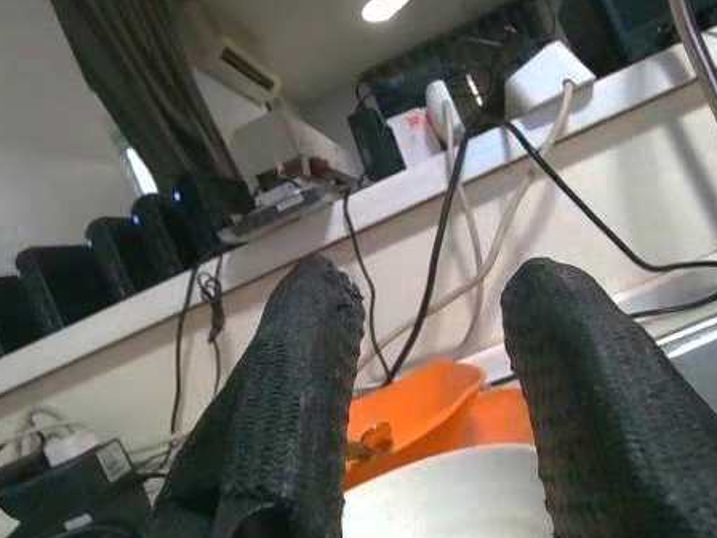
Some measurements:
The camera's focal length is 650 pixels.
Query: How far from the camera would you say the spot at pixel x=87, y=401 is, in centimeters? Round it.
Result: 77 centimeters.
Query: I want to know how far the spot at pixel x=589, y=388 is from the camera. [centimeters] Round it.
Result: 7 centimeters.
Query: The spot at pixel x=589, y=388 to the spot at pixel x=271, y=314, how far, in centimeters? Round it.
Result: 4 centimeters.
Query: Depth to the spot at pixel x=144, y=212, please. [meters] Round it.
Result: 0.78 meters.
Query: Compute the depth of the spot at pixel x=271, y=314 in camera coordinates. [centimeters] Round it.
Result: 9 centimeters.
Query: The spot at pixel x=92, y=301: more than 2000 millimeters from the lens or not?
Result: No.
